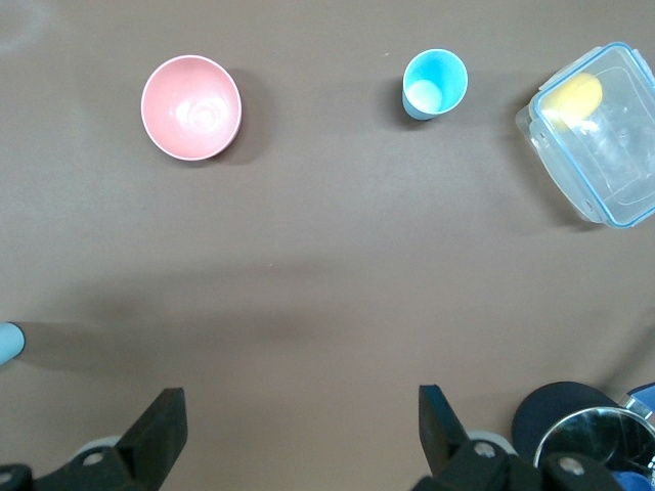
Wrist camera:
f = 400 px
What is the distance between the camera and the spot at pixel (203, 303)? (Unit: cm) -> 60.4 centimetres
Please tell me the depth of the spot at pixel (478, 322) as seen from the camera. (Unit: cm) -> 58.3 centimetres
What's the distance to the spot at pixel (533, 356) from the camera position? (Unit: cm) -> 58.4 centimetres
How far back from the lens is the spot at pixel (404, 116)? (Unit: cm) -> 56.1 centimetres
